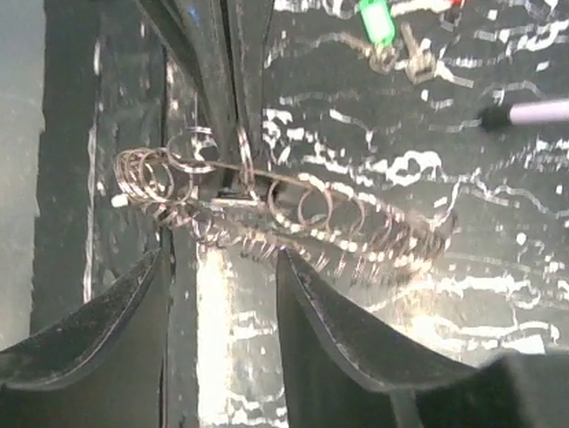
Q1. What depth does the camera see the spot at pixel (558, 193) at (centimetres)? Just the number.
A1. 44.0

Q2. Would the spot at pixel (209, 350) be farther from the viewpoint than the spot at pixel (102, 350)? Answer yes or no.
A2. yes

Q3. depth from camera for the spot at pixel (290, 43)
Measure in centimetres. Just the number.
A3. 47.7

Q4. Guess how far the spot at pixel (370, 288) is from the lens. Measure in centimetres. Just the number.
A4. 43.8

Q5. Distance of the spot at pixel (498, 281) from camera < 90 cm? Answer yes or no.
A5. yes

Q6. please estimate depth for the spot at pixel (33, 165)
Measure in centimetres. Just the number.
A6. 47.9

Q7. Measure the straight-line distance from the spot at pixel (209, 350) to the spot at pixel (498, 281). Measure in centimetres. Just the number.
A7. 23.2

